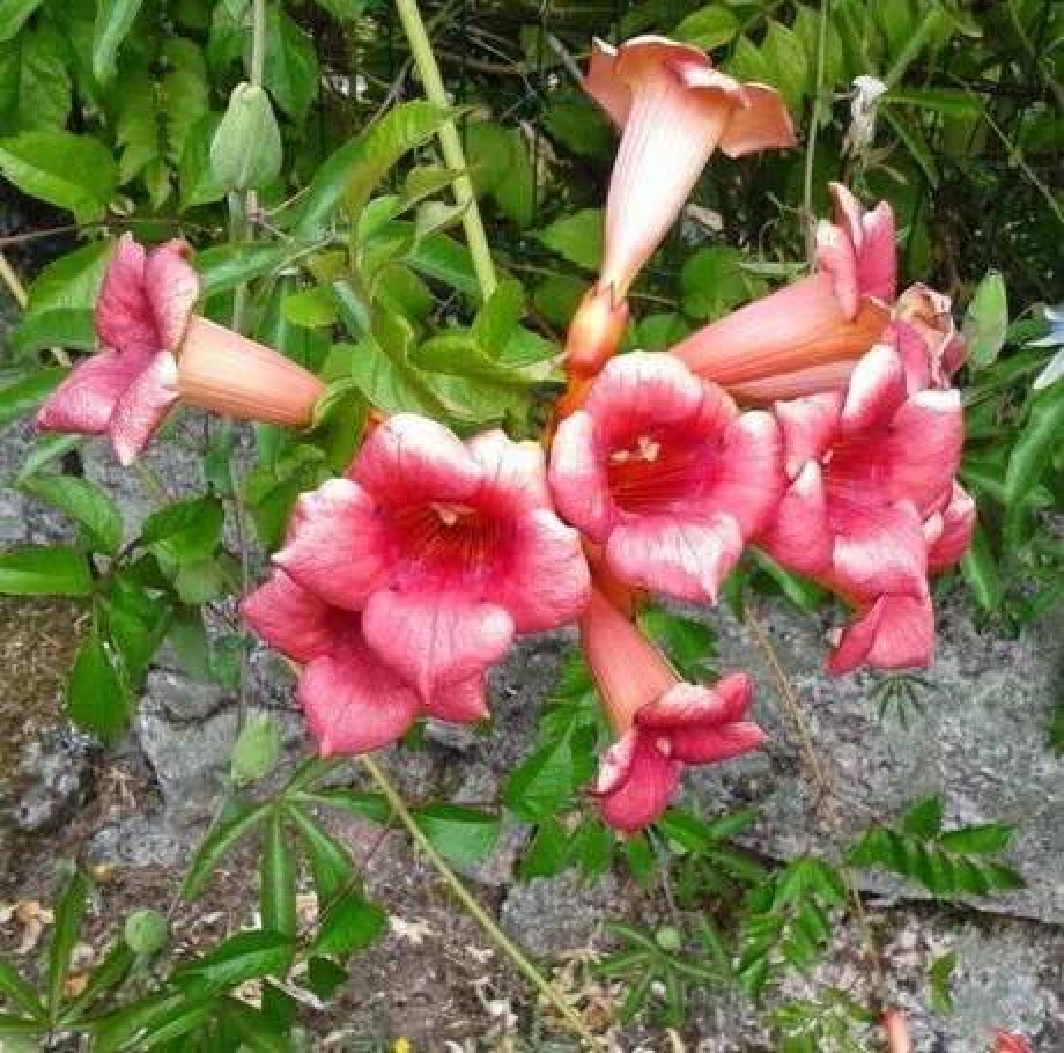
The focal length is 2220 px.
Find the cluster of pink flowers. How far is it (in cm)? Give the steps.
Pixel: (616, 468)
Opposite edges: (40, 420), (956, 399)
Span in the image = sqrt((956 - 40)^2 + (420 - 399)^2) = 916 px
Real span ≈ 16.8 cm
Depth = focal length * real span / span in the image = 2220 * 16.8 / 916 = 40.7 cm
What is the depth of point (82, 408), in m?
0.42
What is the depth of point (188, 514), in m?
0.56
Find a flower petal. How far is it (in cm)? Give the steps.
Pixel: (436, 635)
Opposite edges: (364, 628), (510, 642)
Span in the image = sqrt((510 - 364)^2 + (642 - 628)^2) = 147 px
Real span ≈ 2.6 cm
Depth = focal length * real span / span in the image = 2220 * 2.6 / 147 = 39.3 cm
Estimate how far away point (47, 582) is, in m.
0.55
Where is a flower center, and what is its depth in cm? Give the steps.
Pixel: (447, 538)
Opposite edges: (396, 531), (503, 542)
Span in the image = sqrt((503 - 396)^2 + (542 - 531)^2) = 108 px
Real span ≈ 1.9 cm
Depth = focal length * real span / span in the image = 2220 * 1.9 / 108 = 39.1 cm
